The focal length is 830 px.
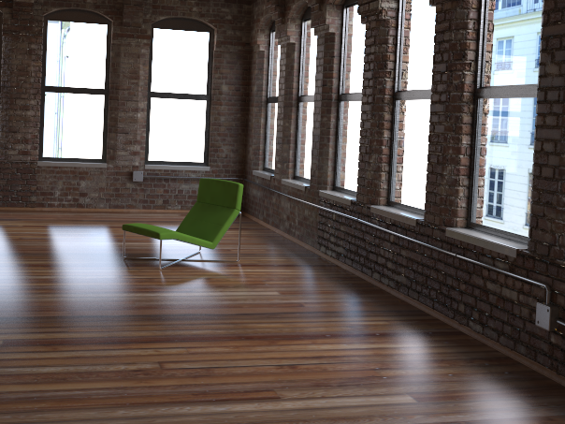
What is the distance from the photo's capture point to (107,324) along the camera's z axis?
18.5 ft

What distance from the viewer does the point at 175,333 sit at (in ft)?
18.0

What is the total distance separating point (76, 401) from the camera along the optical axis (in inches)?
163

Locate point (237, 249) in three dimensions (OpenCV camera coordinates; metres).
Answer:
(-0.49, 0.40, 9.06)

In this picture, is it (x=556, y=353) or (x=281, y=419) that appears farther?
(x=556, y=353)

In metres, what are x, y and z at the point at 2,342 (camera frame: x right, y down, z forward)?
(-1.70, 0.79, 5.09)

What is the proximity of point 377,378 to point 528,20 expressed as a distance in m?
2.60

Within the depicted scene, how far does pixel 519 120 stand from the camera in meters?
5.58

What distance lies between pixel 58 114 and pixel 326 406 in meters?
8.46

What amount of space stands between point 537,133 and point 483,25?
4.32 ft

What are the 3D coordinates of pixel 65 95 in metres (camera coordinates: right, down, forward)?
(-3.07, -1.64, 11.63)

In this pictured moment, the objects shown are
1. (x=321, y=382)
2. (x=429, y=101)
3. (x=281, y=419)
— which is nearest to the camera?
(x=281, y=419)

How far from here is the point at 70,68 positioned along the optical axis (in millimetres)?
11626

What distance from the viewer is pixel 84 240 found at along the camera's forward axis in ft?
30.1

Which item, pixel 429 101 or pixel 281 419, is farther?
pixel 429 101

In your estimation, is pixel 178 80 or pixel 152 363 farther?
pixel 178 80

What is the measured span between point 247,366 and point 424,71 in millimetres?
3308

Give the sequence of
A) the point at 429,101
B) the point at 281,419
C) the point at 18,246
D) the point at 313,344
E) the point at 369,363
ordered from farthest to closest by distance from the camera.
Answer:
the point at 18,246, the point at 429,101, the point at 313,344, the point at 369,363, the point at 281,419

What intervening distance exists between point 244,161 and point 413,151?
17.9 ft

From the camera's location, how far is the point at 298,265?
8263 millimetres

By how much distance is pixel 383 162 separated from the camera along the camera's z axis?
758 cm

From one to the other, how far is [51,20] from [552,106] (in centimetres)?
840

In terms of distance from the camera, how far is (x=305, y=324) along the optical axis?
5915 mm
